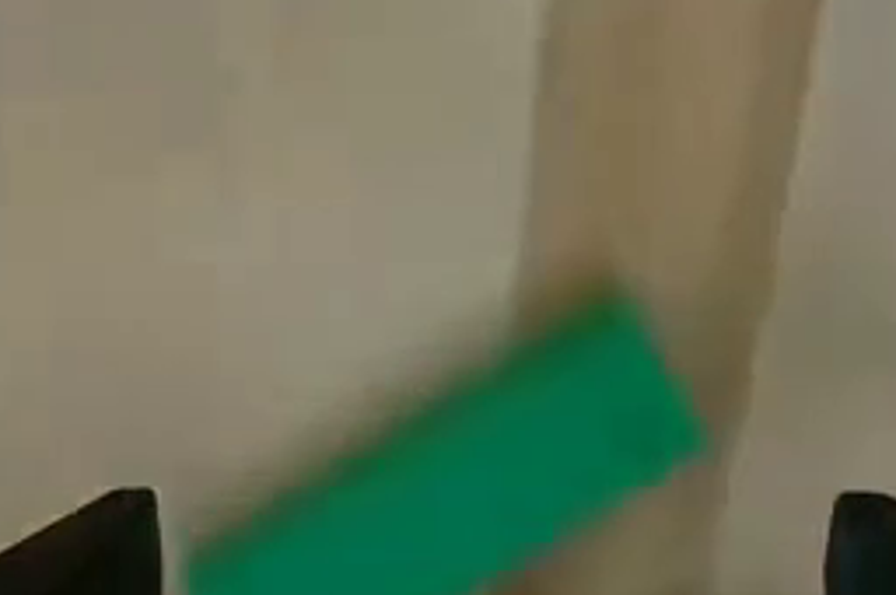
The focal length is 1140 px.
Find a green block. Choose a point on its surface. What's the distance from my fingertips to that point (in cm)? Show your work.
Where the fingertips would meet: at (500, 541), depth ≈ 11.0 cm
Green block: at (568, 432), depth ≈ 19.3 cm
Forward = object depth − fingertip depth = 19.3 − 11.0 = 8.3 cm
Right of the fingertips ≈ 1.9 cm
Down from the fingertips ≈ -0.4 cm
Total distance = √(forward² + right² + down²) = √(8.3² + 1.9² + (-0.4)²) = 8.5 cm
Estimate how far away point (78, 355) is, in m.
0.193
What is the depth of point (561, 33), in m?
0.183
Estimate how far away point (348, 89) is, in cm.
18.2
